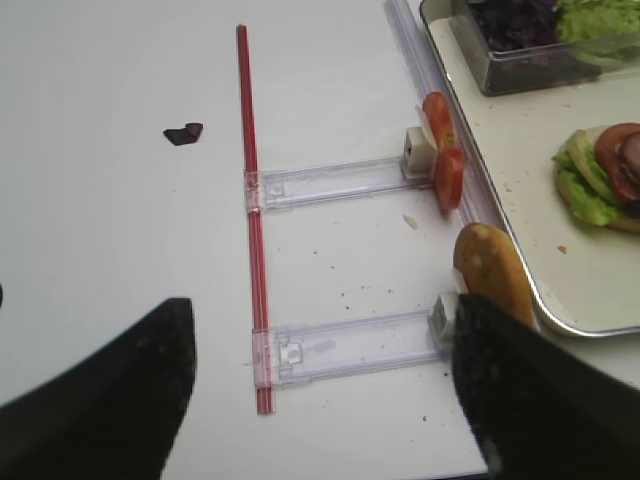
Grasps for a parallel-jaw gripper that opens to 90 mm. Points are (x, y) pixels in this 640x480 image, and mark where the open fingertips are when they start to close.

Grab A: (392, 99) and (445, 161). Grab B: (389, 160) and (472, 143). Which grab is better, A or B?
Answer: B

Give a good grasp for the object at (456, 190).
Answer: [[398, 166], [467, 152]]

